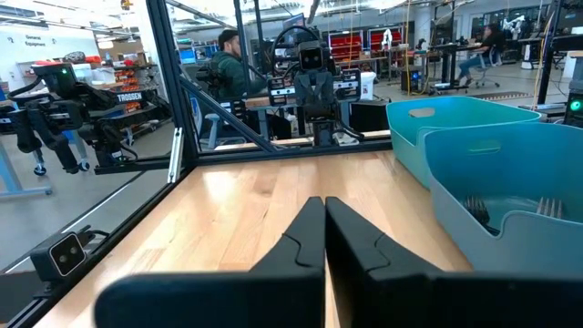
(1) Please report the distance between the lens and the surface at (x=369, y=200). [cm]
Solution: That's 50.0cm.
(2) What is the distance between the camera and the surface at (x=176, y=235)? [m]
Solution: Depth: 0.462m.
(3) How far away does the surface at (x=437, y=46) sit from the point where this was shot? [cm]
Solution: Approximately 449.4cm.
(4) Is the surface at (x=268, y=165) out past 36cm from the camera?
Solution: yes
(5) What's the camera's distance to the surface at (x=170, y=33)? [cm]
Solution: It's about 69.6cm away.
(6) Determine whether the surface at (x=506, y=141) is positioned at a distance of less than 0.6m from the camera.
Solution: yes
